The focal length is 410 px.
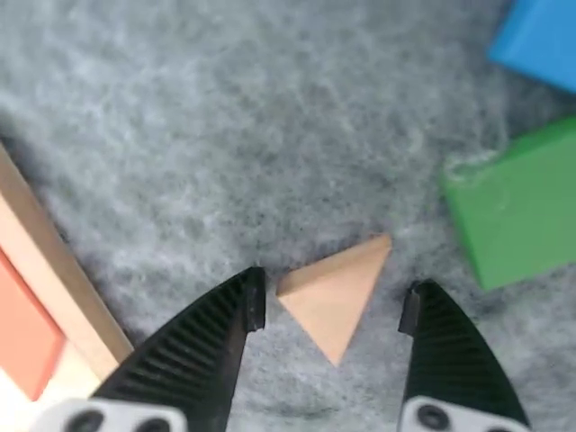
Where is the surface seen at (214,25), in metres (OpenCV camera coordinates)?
(-0.014, -0.038, 0.083)

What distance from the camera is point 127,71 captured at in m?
0.09

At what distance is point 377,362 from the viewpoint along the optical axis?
13.2 cm

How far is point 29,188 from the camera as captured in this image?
0.343 ft

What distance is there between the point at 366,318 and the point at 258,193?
0.171ft

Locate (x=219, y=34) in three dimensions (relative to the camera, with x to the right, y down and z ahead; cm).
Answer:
(-1.3, -3.6, 8.4)

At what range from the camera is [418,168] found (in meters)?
0.10

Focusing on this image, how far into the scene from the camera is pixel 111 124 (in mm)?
95

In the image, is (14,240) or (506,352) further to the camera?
(506,352)

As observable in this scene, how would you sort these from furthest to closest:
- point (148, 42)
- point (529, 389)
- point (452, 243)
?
point (529, 389)
point (452, 243)
point (148, 42)

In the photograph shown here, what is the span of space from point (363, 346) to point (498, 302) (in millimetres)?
42

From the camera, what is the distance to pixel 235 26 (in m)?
0.08

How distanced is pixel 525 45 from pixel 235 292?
0.275 feet

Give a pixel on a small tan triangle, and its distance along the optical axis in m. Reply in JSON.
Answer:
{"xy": [335, 292], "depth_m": 0.110}

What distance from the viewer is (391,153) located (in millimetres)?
96

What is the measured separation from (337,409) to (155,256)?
86mm

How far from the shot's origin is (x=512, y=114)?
9.0 cm
